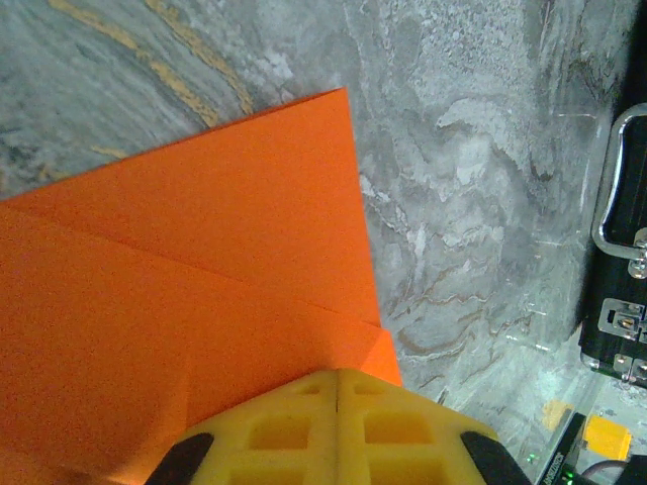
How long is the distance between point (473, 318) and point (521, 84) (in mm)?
91

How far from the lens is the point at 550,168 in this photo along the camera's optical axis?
7.55 inches

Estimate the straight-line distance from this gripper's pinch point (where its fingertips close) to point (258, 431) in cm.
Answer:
2.7

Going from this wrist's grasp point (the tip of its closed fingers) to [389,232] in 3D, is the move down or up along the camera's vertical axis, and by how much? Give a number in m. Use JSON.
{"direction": "up", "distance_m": 0.038}

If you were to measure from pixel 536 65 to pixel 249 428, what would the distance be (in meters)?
0.16

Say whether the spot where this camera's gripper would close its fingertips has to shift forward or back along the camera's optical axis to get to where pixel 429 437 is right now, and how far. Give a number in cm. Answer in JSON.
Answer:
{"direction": "back", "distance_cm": 3.0}

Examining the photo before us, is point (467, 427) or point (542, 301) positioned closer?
point (467, 427)

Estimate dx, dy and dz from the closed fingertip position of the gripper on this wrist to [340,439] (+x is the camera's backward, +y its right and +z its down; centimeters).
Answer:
(3.2, 0.1, -0.5)

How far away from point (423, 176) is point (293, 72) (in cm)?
5.1

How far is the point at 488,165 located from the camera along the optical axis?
0.455 feet

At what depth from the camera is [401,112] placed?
9.6cm

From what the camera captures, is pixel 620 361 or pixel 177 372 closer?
pixel 177 372

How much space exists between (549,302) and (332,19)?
23.0 centimetres

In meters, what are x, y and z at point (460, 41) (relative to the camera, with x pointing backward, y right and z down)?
(-0.110, 0.037, -0.056)

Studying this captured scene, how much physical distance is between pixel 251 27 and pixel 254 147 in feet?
0.06

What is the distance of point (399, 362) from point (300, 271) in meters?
0.06

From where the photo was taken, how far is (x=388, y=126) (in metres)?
0.09

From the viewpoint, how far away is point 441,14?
101 mm

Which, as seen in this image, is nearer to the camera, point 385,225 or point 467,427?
point 467,427

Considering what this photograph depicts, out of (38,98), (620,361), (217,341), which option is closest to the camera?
(38,98)

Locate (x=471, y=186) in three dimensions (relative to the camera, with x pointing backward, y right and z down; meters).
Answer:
(-0.132, 0.048, -0.019)

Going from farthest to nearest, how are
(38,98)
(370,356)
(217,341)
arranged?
(370,356)
(217,341)
(38,98)

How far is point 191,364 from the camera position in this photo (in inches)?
2.55

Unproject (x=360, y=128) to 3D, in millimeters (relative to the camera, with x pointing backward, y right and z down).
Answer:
(-86, 7, -25)

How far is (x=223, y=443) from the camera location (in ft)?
0.20

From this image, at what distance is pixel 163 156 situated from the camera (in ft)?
0.18

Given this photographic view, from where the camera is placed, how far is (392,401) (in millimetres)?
73
